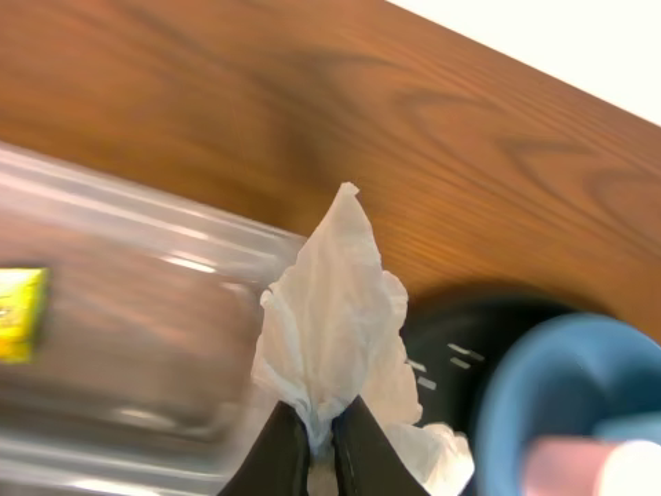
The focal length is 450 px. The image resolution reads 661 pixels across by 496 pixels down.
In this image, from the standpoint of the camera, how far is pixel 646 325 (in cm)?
41.0

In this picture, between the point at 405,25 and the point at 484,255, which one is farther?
the point at 405,25

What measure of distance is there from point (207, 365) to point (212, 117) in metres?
0.184

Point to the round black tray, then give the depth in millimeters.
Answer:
(482, 324), 356 millimeters

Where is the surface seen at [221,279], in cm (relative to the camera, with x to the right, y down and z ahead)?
(-7.7, 2.2, 31.2)

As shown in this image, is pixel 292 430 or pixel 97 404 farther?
pixel 97 404

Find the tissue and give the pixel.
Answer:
[332,310]

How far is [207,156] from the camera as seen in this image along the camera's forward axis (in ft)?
1.091

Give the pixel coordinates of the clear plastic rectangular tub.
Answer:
(153, 219)

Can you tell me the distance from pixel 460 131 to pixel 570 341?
19.8 cm

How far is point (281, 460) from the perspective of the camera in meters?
0.063

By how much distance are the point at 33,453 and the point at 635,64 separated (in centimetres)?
56.1

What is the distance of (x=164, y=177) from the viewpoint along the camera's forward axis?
0.319 meters

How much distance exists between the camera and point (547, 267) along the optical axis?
1.295 feet

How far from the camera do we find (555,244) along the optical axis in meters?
0.403

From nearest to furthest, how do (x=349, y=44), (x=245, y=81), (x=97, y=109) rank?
1. (x=97, y=109)
2. (x=245, y=81)
3. (x=349, y=44)

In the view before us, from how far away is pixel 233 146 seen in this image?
13.39 inches

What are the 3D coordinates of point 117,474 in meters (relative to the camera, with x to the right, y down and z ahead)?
(-0.128, 0.136, 0.264)

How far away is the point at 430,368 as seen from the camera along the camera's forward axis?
33.5 centimetres

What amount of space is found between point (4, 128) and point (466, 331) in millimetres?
362
